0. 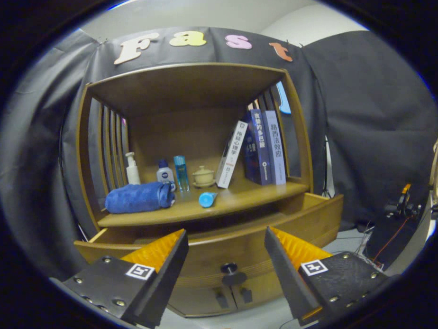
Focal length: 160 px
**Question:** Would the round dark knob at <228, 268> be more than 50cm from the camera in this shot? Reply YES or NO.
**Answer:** NO

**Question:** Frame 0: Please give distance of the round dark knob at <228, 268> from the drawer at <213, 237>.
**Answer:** 7.2cm

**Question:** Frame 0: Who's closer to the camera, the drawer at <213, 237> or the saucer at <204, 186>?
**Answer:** the drawer

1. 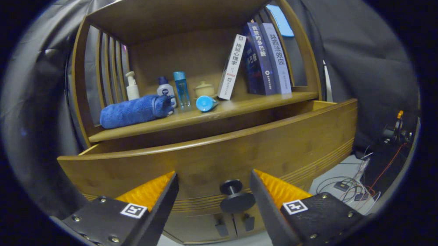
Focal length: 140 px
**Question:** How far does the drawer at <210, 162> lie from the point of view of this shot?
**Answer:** 15.0cm

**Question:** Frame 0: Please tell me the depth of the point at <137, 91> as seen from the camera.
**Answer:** 36.1cm

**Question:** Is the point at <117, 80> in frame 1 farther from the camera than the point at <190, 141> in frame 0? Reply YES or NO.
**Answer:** NO

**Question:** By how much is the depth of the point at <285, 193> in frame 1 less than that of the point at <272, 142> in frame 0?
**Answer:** 33.6cm

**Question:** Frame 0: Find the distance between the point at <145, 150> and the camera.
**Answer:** 59.2cm

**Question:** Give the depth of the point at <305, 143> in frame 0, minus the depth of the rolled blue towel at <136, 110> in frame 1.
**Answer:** 8.6cm

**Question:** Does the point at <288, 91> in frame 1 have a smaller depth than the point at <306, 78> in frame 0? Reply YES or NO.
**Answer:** YES

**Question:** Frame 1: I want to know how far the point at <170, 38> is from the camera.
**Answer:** 48.9cm

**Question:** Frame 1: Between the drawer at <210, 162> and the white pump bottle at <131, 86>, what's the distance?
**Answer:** 44.5cm

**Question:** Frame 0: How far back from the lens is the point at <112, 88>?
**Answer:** 29.2cm

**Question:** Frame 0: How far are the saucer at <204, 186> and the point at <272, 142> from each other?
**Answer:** 28.9cm

